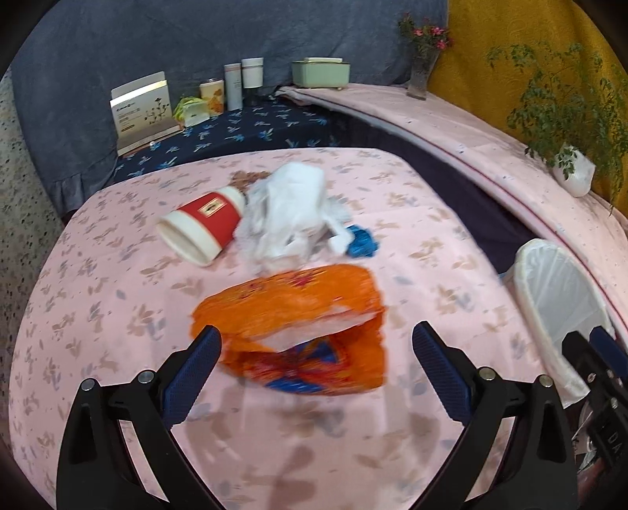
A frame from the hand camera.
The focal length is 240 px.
[request] In this picture, how far from the camera is the red paper cup at pixel x=204, y=228?
[reply] 21.2cm.
[request] Where along the depth axis is the small blue scrap at pixel x=361, y=245, counting from the camera?
[reply] 22.8cm.
[request] Would the crumpled white tissue at pixel x=287, y=212 be farther from the viewpoint than the tabletop at pixel x=393, y=204?
[reply] Nope.
[request] Depth of the orange wrapper at pixel x=298, y=334 from the viewer?
[reply] 13.2cm.
[request] Give me the range from the camera to the spot at x=369, y=310.
[reply] 15.0cm.
